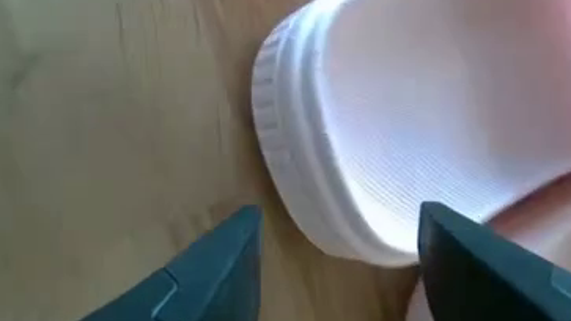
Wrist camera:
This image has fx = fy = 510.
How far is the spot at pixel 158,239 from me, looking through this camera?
~12.5 cm.
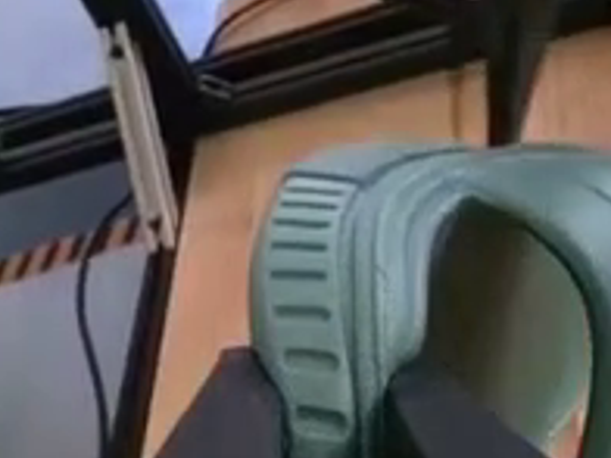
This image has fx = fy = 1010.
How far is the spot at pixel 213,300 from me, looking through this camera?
~61.6 cm.
